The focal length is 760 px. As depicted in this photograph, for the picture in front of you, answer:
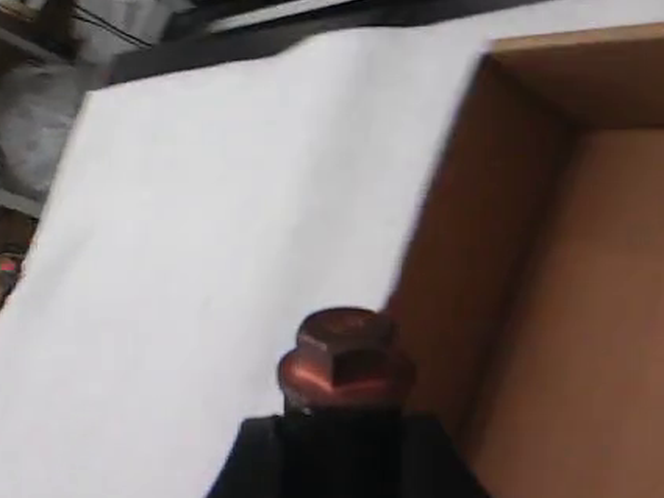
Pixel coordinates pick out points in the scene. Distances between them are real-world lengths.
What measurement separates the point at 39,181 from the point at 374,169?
2144 mm

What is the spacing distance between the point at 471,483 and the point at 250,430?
0.033 metres

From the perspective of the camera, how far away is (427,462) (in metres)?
0.098

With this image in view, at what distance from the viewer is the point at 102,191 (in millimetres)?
553

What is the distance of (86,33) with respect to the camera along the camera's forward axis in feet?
7.658

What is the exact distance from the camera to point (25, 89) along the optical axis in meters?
2.288

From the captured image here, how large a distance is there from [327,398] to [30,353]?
0.512m

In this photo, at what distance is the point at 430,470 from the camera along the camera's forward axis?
9.7 cm

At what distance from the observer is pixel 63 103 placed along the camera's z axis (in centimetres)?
230.4

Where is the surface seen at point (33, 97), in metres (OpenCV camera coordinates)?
(-0.883, -0.449, 2.290)

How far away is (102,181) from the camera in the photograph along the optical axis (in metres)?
0.558

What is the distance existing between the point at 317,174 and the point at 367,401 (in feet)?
0.941

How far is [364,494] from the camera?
0.102 meters

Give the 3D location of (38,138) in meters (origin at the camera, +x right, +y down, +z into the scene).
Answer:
(-0.870, -0.329, 2.293)
